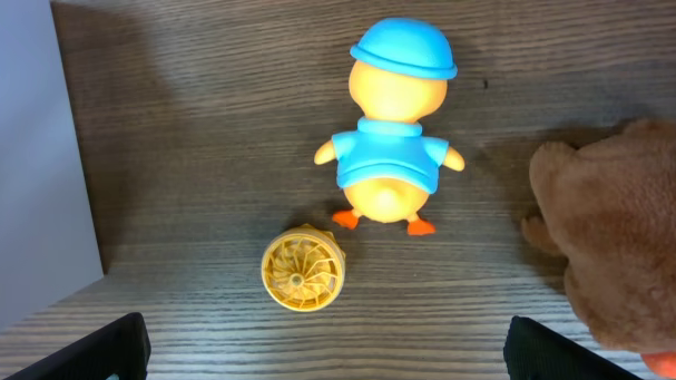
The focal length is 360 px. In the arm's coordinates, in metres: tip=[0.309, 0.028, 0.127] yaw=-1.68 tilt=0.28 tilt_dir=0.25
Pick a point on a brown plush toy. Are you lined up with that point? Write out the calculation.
Brown plush toy: pixel (611, 185)
Spot straight below the gripper: (352, 220)
Gap right in the image: about 0.112 m
Gap up in the image: about 0.031 m
Image right, in the arm's axes = (cos(yaw), sin(yaw)) = (cos(-1.68), sin(-1.68)) = (-0.109, -0.994)
Image up, in the arm's axes = (-sin(yaw), cos(yaw)) = (0.994, -0.109)
Move = gap right * image right + gap up * image up = 0.112 * (-0.109, -0.994) + 0.031 * (0.994, -0.109) = (0.019, -0.115) m
Goal = tip + move = (0.309, 0.028) + (0.019, -0.115) = (0.328, -0.087) m
Length of the move = sqrt(0.019^2 + (-0.115)^2) = 0.117 m
Lined up (within 0.02 m)? 0.117 >= 0.02, so no
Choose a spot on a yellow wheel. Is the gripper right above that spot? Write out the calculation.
Yellow wheel: pixel (304, 256)
Spot straight below the gripper: (352, 220)
Gap right in the image: about -0.027 m
Gap up in the image: about -0.020 m
Image right, in the arm's axes = (cos(yaw), sin(yaw)) = (cos(-1.68), sin(-1.68)) = (-0.109, -0.994)
Image up, in the arm's axes = (-sin(yaw), cos(yaw)) = (0.994, -0.109)
Move = gap right * image right + gap up * image up = -0.027 * (-0.109, -0.994) + (-0.020) * (0.994, -0.109) = (-0.017, 0.029) m
Goal = tip + move = (0.309, 0.028) + (-0.017, 0.029) = (0.292, 0.057) m
Length of the move = sqrt((-0.017)^2 + 0.029^2) = 0.034 m
Lined up (within 0.02 m)? 0.034 >= 0.02, so no
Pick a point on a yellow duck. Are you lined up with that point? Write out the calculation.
Yellow duck: pixel (391, 159)
Spot straight below the gripper: (352, 220)
Gap right in the image: about 0.021 m
Gap up in the image: about 0.040 m
Image right, in the arm's axes = (cos(yaw), sin(yaw)) = (cos(-1.68), sin(-1.68)) = (-0.109, -0.994)
Image up, in the arm's axes = (-sin(yaw), cos(yaw)) = (0.994, -0.109)
Move = gap right * image right + gap up * image up = 0.021 * (-0.109, -0.994) + 0.040 * (0.994, -0.109) = (0.037, -0.025) m
Goal = tip + move = (0.309, 0.028) + (0.037, -0.025) = (0.346, 0.003) m
Length of the move = sqrt(0.037^2 + (-0.025)^2) = 0.045 m
Lined up (within 0.02 m)? 0.045 >= 0.02, so no
